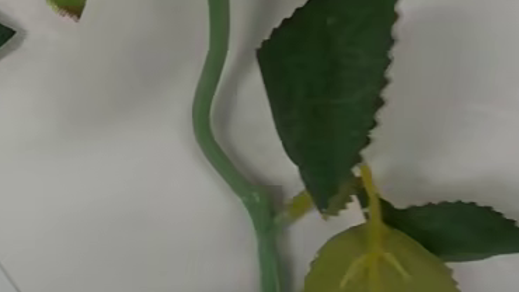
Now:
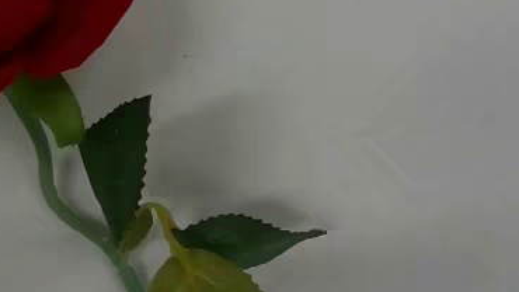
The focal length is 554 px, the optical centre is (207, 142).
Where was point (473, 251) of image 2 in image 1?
out of view
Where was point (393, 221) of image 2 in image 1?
out of view
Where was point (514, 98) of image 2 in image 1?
out of view
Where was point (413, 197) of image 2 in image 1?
out of view
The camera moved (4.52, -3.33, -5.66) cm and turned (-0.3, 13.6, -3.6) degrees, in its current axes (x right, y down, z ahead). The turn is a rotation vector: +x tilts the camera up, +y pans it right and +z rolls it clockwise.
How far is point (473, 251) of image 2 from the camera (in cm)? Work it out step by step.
Match in image 1: out of view, so can't triangulate
Depth ≈ 20.1 cm
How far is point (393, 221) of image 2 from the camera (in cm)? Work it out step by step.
Match in image 1: out of view, so can't triangulate
Depth ≈ 19.5 cm
